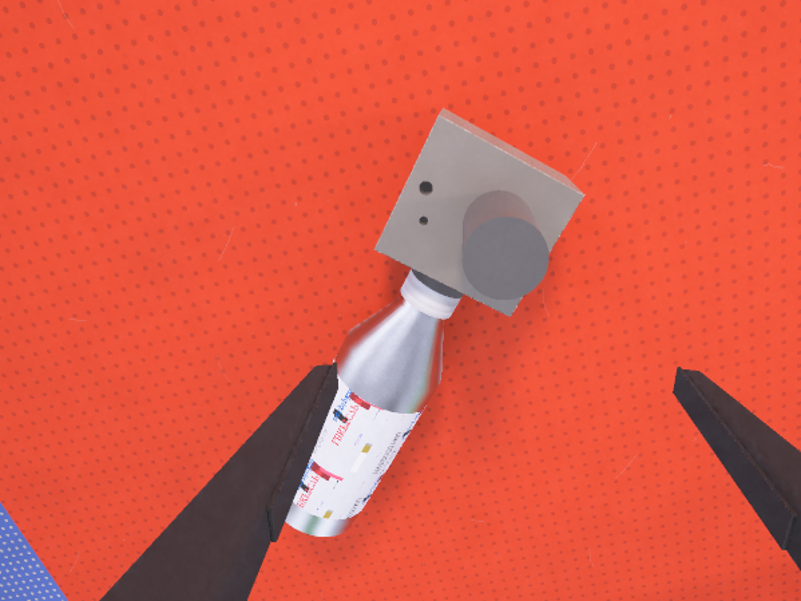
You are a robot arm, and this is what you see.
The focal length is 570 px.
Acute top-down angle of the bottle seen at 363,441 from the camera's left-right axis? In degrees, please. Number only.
63

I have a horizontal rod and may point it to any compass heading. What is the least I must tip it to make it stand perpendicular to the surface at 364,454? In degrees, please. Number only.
73

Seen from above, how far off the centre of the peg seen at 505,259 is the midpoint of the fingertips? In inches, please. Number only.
0.4

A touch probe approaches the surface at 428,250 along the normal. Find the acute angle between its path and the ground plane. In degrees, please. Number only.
90

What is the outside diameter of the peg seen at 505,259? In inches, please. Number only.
1.3

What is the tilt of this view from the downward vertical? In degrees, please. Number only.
22

